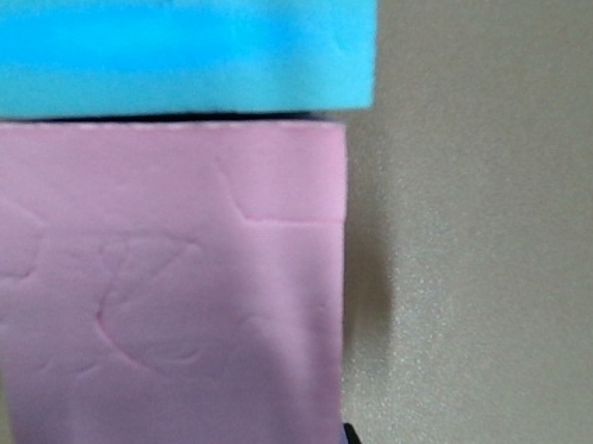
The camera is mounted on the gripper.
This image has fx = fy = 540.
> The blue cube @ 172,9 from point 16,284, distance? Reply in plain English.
Roughly 5.1 centimetres in a straight line.
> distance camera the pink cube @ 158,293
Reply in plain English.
It's 9.0 centimetres away.
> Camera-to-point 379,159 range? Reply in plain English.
Its depth is about 14.4 centimetres.
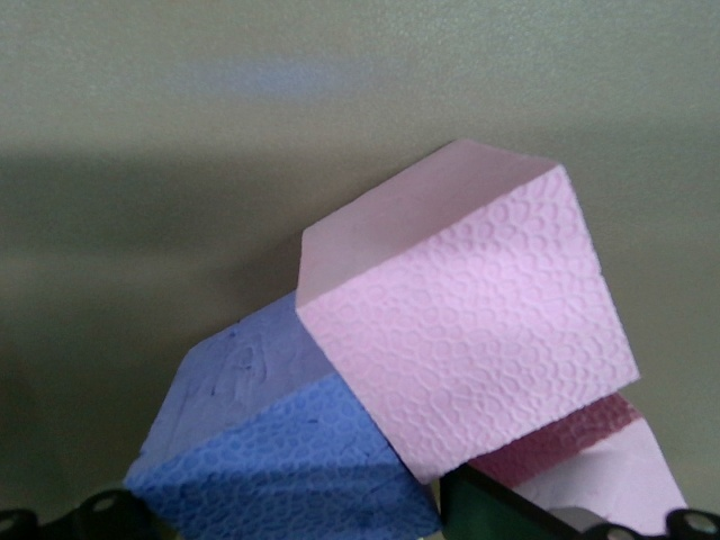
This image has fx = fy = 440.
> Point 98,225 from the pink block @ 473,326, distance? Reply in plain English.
Roughly 11.8 centimetres in a straight line.
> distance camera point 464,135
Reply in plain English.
It's 13.7 centimetres away.
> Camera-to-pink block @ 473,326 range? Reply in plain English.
Its depth is about 9.5 centimetres.
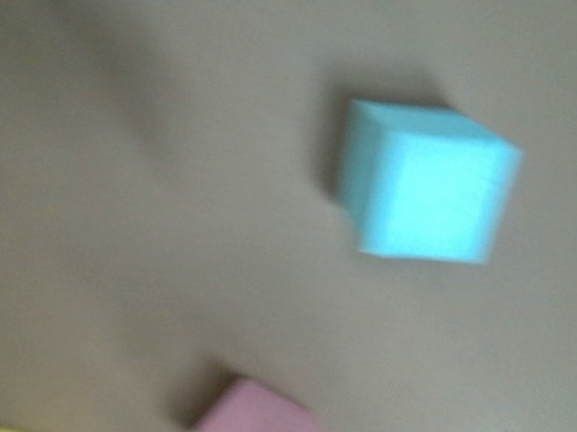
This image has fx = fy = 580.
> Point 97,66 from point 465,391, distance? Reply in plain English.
Roughly 32.4 centimetres in a straight line.
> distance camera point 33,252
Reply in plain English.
It's 31.0 centimetres away.
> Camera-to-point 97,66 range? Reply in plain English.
Its depth is about 27.6 centimetres.
